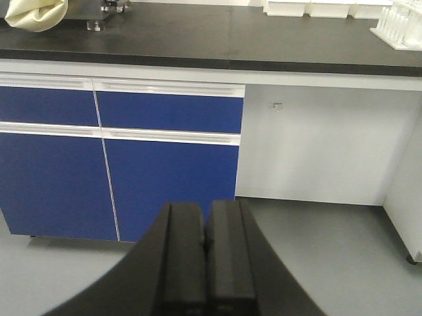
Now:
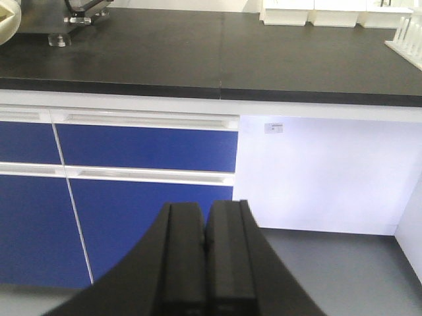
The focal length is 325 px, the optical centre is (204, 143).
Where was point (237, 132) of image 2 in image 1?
[242, 98]
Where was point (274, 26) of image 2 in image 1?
[276, 16]
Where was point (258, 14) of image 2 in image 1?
[261, 7]
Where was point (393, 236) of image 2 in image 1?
[382, 206]
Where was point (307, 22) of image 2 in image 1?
[305, 13]
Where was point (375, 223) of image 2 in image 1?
[366, 194]
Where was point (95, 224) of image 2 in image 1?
[123, 180]
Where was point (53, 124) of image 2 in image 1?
[94, 92]
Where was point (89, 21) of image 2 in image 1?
[120, 9]
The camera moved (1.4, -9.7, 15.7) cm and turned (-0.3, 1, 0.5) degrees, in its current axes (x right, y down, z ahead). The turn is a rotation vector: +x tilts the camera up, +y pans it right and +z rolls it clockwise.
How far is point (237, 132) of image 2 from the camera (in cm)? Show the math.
Match in image 1: (242, 98)
Lens distortion: small
Without the rotation = (242, 98) rotated by (0.3, -1, -0.5) degrees = (236, 96)
Shift in y = 96 - 132 = -36 px
Pixels from centre = 96 - 143 = -47 px
Depth = (focal length * move down - pixels from centre * move ahead) / shift = (325 * (-9.7) - (-47) * 15.7) / (-36) = (-3152.5 - (-737.9)) / (-36) = -2414.6 / (-36) = 67.1 cm
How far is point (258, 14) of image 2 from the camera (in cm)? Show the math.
Match in image 1: (261, 7)
Lens distortion: small
Without the rotation = (261, 7) rotated by (0.3, -1, -0.5) degrees = (254, 5)
Shift in y = 5 - 14 = -9 px, too small to triangulate
Depth: about 119.1 cm
